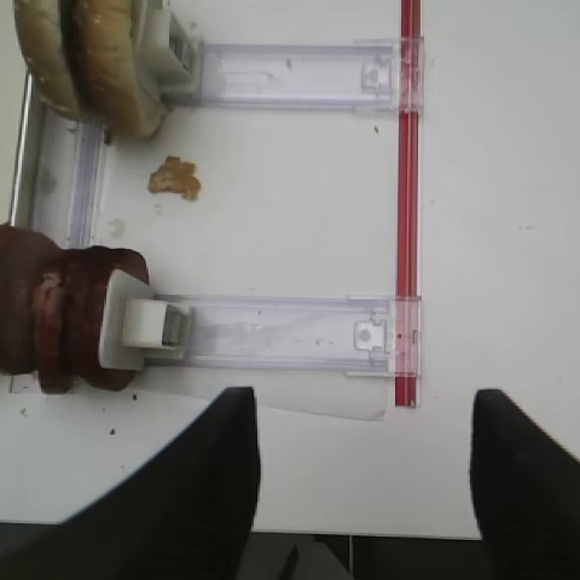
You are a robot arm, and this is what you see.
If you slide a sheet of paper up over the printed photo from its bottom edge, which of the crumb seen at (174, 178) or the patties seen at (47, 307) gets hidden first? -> The patties
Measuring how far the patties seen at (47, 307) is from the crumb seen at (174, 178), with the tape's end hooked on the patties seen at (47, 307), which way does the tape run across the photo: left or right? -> Right
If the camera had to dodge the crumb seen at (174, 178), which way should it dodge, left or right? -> Right
